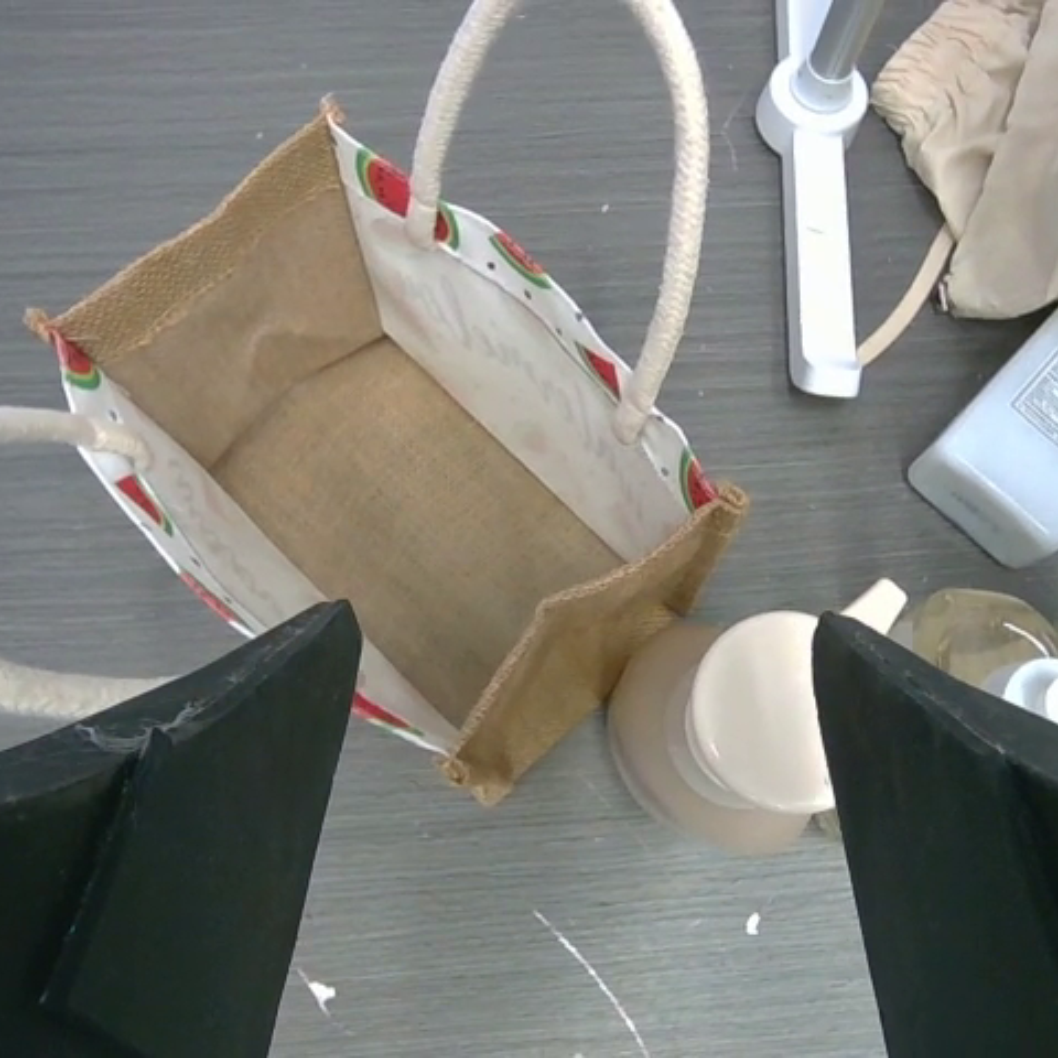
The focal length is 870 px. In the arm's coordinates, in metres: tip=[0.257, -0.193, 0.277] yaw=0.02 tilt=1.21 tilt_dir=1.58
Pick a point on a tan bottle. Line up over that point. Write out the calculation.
Tan bottle: at (715, 728)
Where the gripper would land: (558, 754)
Gap right in the image: about 0.035 m
Gap up in the image: about -0.009 m, after correcting for the viewing angle (in raw pixels, the point is above the landing spot)
Image right, in the arm's axes = (cos(yaw), sin(yaw)) = (cos(0.02), sin(0.02)) = (1.000, 0.020)
Image up, in the arm's axes = (-sin(yaw), cos(yaw)) = (-0.020, 1.000)
Move = gap right * image right + gap up * image up = 0.035 * (1.000, 0.020) + (-0.009) * (-0.020, 1.000) = (0.035, -0.008) m
New position = tip + move = (0.257, -0.193) + (0.035, -0.008) = (0.292, -0.201) m
Distance to move = sqrt(0.035^2 + (-0.008)^2) = 0.036 m
Already lined up (within 0.02 m)? 0.036 >= 0.02, so no
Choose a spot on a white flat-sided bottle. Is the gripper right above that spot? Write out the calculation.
White flat-sided bottle: at (1039, 450)
Where the gripper would land: (558, 754)
Gap right in the image: about 0.221 m
Gap up in the image: about 0.138 m
Image right, in the arm's axes = (cos(yaw), sin(yaw)) = (cos(0.02), sin(0.02)) = (1.000, 0.020)
Image up, in the arm's axes = (-sin(yaw), cos(yaw)) = (-0.020, 1.000)
Move = gap right * image right + gap up * image up = 0.221 * (1.000, 0.020) + 0.138 * (-0.020, 1.000) = (0.218, 0.142) m
New position = tip + move = (0.257, -0.193) + (0.218, 0.142) = (0.475, -0.051) m
Distance to move = sqrt(0.218^2 + 0.142^2) = 0.260 m
Lined up (within 0.02 m)? 0.260 >= 0.02, so no
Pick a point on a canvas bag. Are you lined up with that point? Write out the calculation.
Canvas bag: at (338, 395)
Where the gripper would land: (558, 754)
Gap right in the image: about -0.116 m
Gap up in the image: about 0.176 m
Image right, in the arm's axes = (cos(yaw), sin(yaw)) = (cos(0.02), sin(0.02)) = (1.000, 0.020)
Image up, in the arm's axes = (-sin(yaw), cos(yaw)) = (-0.020, 1.000)
Move = gap right * image right + gap up * image up = -0.116 * (1.000, 0.020) + 0.176 * (-0.020, 1.000) = (-0.120, 0.174) m
New position = tip + move = (0.257, -0.193) + (-0.120, 0.174) = (0.137, -0.019) m
Distance to move = sqrt((-0.120)^2 + 0.174^2) = 0.211 m
Lined up (within 0.02 m)? 0.211 >= 0.02, so no
